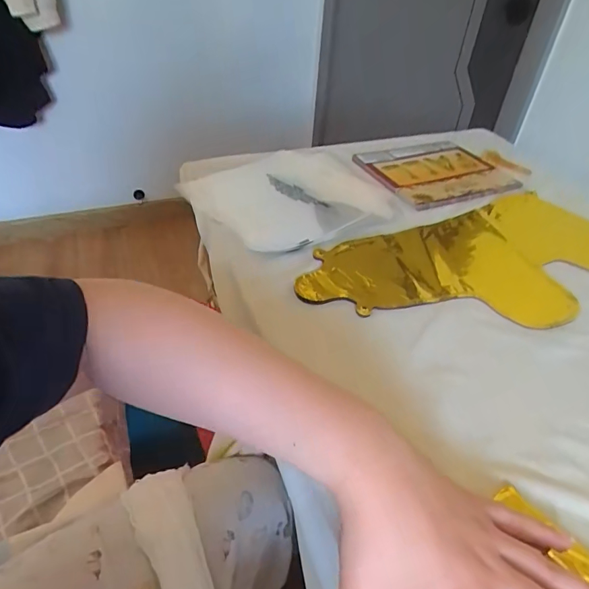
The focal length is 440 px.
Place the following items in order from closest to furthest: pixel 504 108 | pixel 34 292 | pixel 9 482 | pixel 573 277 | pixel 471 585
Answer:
pixel 471 585 < pixel 34 292 < pixel 573 277 < pixel 9 482 < pixel 504 108

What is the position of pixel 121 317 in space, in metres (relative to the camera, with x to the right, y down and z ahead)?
(-0.128, 0.017, 0.325)

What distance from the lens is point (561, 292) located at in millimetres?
460

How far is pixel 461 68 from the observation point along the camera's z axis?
41.74 inches

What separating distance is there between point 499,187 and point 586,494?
1.530ft

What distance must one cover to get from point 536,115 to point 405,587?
4.519 feet

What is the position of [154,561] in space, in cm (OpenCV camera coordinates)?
(-13.6, 26.0, 42.9)

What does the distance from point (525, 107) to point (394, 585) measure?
1.004m

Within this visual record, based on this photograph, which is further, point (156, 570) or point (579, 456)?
point (156, 570)

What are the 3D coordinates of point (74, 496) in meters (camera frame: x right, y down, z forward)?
(-0.296, 0.271, 0.591)

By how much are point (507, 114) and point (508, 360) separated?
2.602 feet

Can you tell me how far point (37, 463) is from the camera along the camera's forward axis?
2.120 ft

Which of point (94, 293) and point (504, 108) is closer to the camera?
point (94, 293)

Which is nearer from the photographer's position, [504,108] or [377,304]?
[377,304]

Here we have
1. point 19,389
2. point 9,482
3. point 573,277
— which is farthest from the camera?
point 9,482

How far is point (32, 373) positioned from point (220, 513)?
0.313 meters

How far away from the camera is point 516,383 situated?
36.9 centimetres

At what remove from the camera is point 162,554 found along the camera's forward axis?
43.0 centimetres

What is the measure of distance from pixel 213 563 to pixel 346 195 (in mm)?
474

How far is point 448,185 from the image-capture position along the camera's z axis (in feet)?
2.136

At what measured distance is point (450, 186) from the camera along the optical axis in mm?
651

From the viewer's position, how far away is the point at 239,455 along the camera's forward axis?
587 millimetres

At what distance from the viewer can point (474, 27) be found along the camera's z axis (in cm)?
105.0
